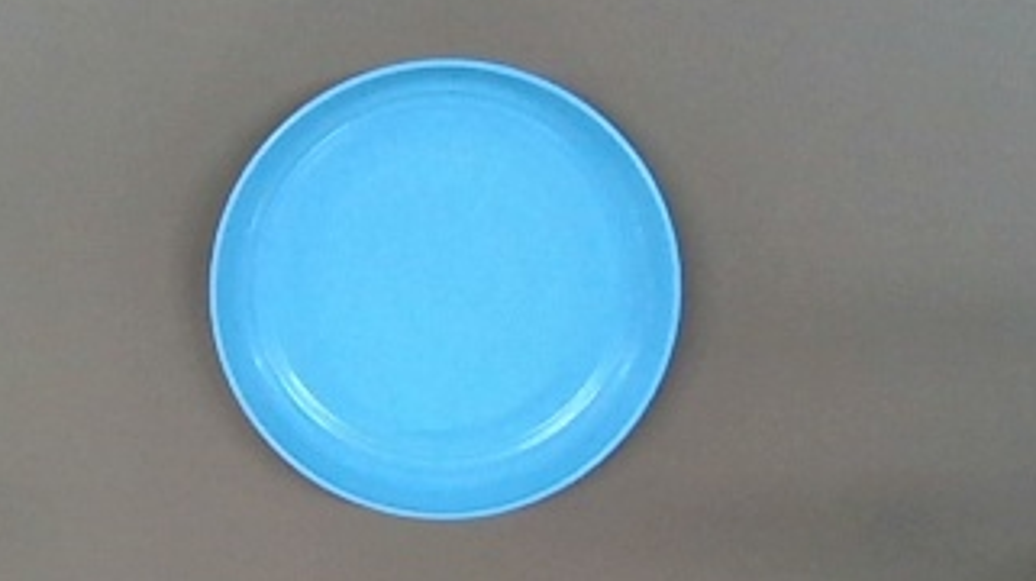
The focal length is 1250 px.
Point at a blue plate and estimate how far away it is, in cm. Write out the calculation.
Location: (443, 266)
Endpoints: (211, 290), (679, 290)
Size in the image = 679 - 211 = 468 px
Real size ≈ 20.0 cm
Depth = focal length · real size / size in the image = 1250 · 20.0 / 468 = 53.4 cm
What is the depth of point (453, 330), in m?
0.550
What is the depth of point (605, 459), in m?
0.578
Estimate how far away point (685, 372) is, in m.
0.564
